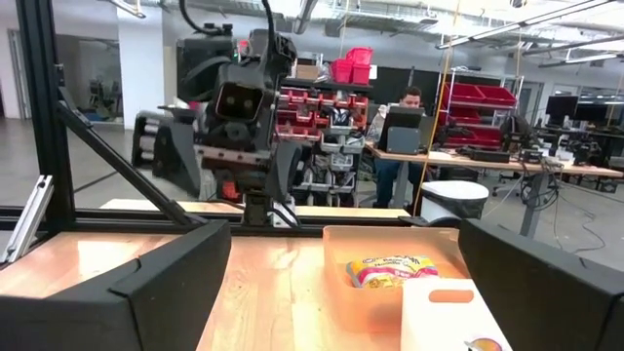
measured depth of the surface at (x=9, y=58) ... 4.4 meters.
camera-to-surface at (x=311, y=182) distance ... 2.3 meters.
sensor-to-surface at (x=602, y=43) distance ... 4.5 meters.
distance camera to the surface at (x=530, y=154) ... 2.3 meters.
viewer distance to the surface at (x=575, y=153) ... 2.4 meters.
